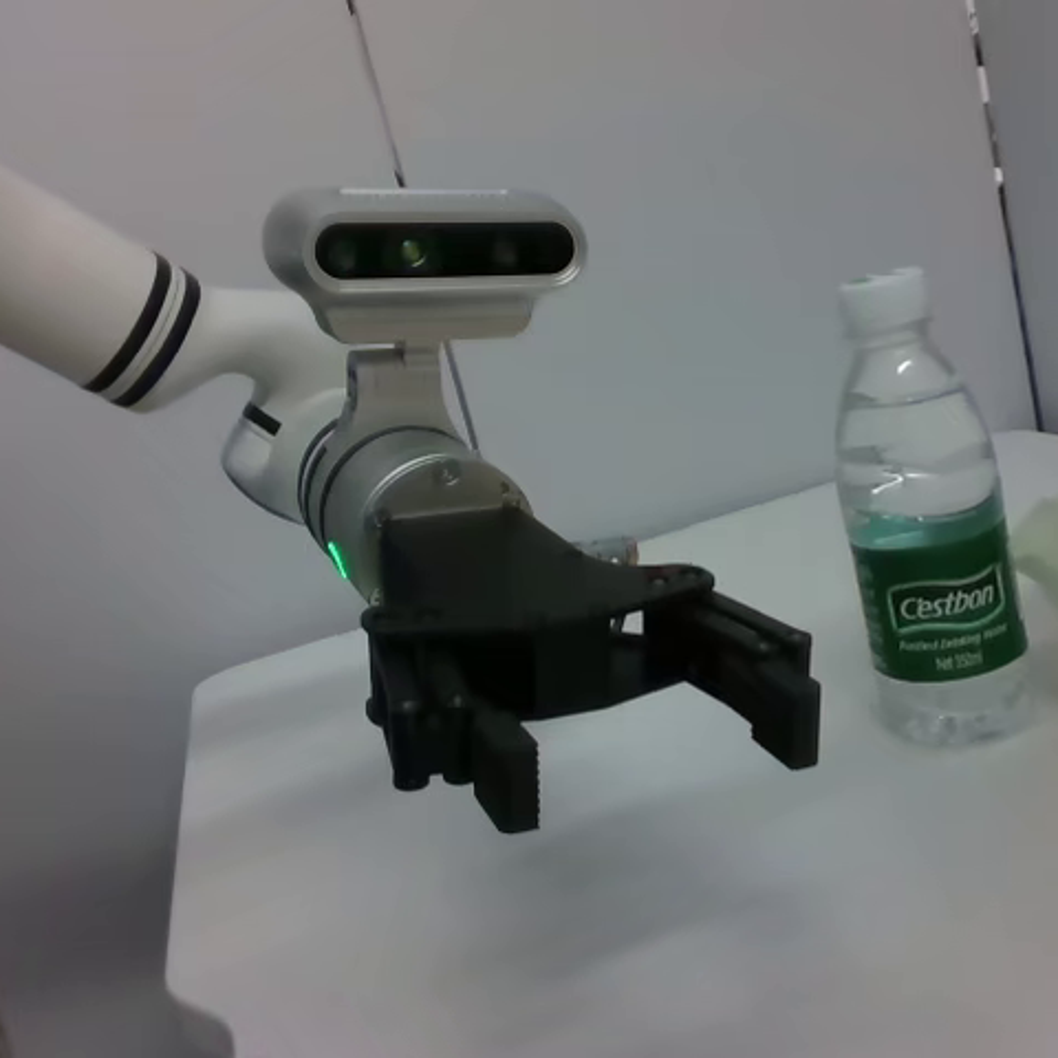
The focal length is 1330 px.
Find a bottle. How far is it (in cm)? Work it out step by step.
Location: (929, 554)
Edges: (884, 274), (961, 742)
Size in the image = √((961 - 884)² + (742 - 274)²) = 474 px
Actual size ≈ 17.6 cm
Depth = focal length × actual size / size in the image = 1330 × 17.6 / 474 = 49.4 cm
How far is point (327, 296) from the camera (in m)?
0.35
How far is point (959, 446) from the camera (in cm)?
48.5
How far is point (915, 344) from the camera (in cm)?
48.6
